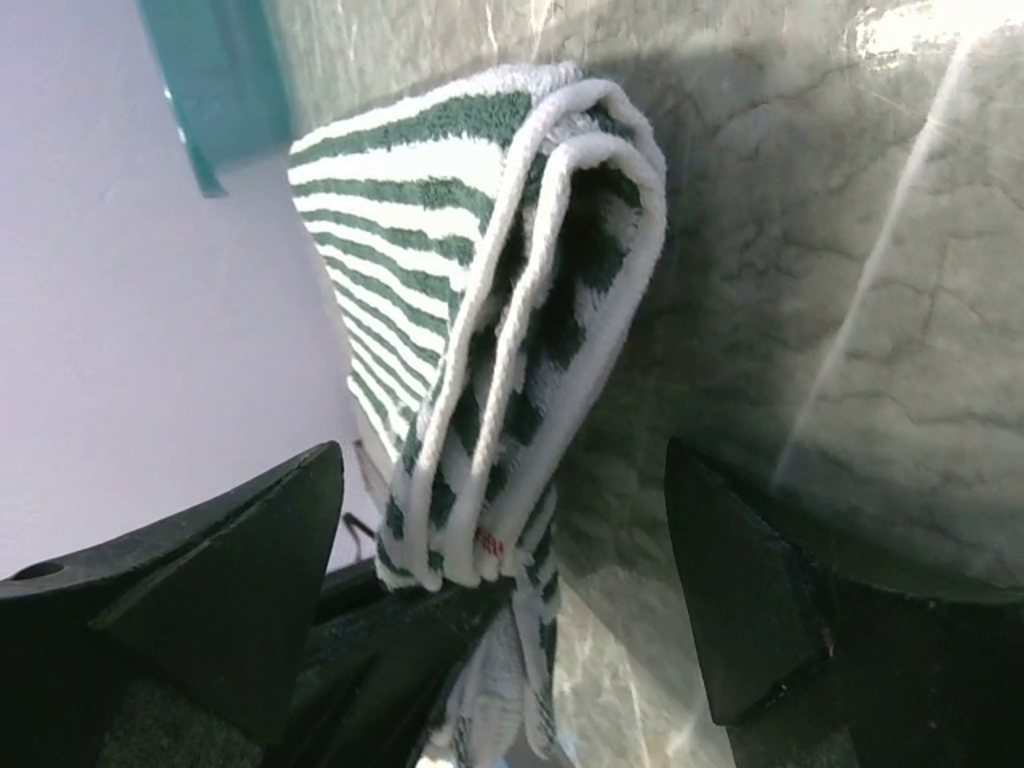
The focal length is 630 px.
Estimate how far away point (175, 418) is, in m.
0.712
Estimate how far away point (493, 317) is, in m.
0.111
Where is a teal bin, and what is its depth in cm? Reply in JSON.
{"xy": [215, 52], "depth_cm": 45.3}
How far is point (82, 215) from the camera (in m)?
0.631
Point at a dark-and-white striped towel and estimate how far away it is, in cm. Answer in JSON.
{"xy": [520, 312], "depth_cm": 10.3}
